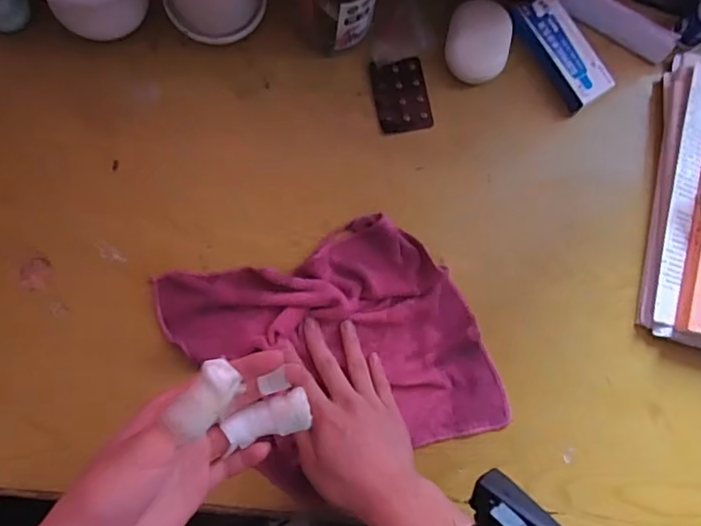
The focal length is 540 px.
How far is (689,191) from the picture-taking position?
0.560 meters

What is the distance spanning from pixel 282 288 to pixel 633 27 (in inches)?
17.97

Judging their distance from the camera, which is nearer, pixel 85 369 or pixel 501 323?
pixel 85 369

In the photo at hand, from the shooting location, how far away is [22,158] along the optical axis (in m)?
0.522

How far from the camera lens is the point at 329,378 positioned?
0.485 metres

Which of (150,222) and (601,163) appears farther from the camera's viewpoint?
(601,163)

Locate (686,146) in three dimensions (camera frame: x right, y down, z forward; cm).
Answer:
(34.3, -11.8, 55.9)

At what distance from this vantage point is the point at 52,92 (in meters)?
0.533

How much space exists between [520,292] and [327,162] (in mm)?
239

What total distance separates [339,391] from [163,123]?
1.017 feet

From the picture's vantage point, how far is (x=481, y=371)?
527 millimetres

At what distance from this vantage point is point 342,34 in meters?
0.520

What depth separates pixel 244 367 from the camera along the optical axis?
1.113 feet

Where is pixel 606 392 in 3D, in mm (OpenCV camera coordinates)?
(257, 130, 544)

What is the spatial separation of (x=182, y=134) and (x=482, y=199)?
0.311 m

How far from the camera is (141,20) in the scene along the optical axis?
53.4 centimetres

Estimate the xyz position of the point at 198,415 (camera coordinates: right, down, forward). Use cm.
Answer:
(-8.2, 8.3, 29.2)

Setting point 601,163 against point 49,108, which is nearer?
point 49,108

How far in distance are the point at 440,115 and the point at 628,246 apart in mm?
242

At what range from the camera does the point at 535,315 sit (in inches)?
21.92

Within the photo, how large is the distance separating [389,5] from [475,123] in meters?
0.148
